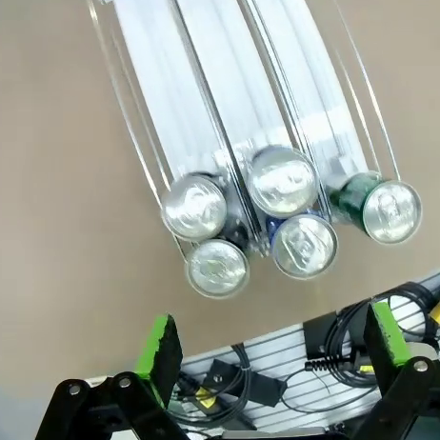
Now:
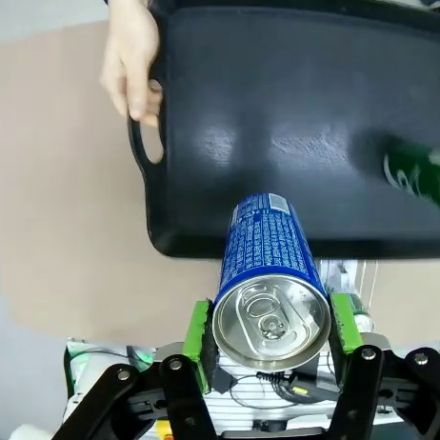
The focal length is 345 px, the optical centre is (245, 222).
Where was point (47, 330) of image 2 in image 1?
[27, 385]
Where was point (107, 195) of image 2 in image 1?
[16, 187]
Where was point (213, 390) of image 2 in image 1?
[260, 404]
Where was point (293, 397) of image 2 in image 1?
[367, 380]
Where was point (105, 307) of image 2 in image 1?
[66, 332]
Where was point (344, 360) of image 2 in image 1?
on the gripper
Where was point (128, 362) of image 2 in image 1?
hidden
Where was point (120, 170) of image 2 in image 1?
[19, 150]
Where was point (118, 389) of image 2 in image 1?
on the gripper
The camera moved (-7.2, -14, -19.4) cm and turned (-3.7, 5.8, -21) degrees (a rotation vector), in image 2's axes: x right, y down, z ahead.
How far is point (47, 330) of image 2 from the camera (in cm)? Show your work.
Same point in image 1: (27, 385)
Lens distortion: too large to triangulate
Estimated depth ≈ 62.9 cm
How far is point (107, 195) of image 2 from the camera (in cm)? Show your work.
Same point in image 1: (16, 187)
Lens distortion: too large to triangulate
Estimated depth ≈ 54.8 cm
